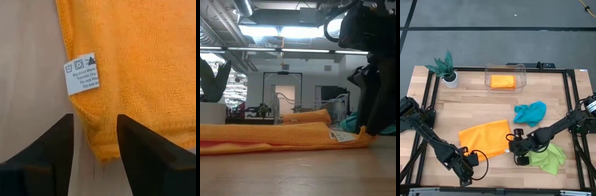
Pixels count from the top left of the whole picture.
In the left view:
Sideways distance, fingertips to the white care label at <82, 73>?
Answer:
left by 0.4 inches
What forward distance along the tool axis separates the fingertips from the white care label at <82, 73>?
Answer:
0.9 inches
